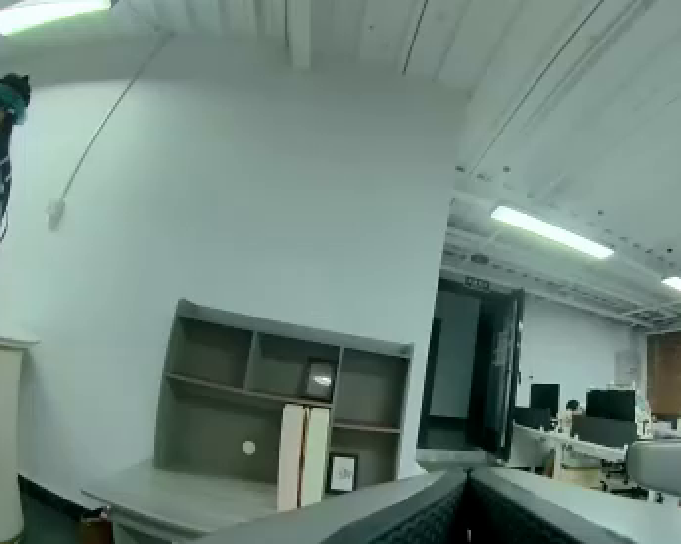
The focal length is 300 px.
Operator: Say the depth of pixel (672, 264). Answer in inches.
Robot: 81.9 in
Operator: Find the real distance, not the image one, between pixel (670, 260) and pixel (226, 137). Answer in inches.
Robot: 164.7 in
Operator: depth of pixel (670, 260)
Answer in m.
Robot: 2.039 m
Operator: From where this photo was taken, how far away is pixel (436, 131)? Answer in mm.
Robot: 1524 mm
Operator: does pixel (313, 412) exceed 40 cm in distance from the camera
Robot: yep
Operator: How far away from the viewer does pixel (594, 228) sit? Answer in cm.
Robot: 222.5 cm
